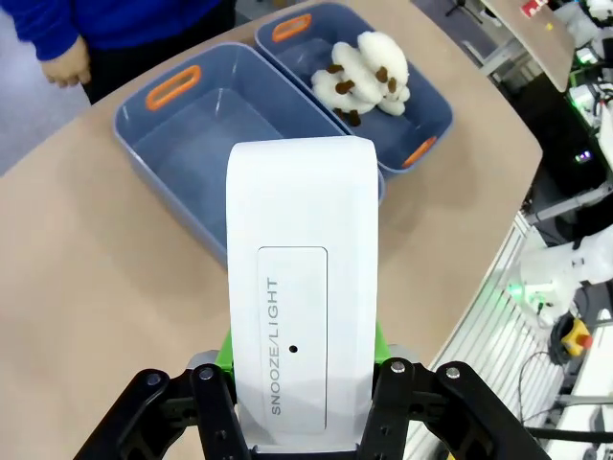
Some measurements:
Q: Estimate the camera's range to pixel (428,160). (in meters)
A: 0.561 m
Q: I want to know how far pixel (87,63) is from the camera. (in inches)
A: 18.4 in
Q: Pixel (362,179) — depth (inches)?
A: 3.9 in
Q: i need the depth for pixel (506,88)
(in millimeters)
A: 2104 mm
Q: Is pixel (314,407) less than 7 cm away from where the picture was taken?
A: no
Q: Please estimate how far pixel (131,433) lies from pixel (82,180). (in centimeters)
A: 39.6 cm
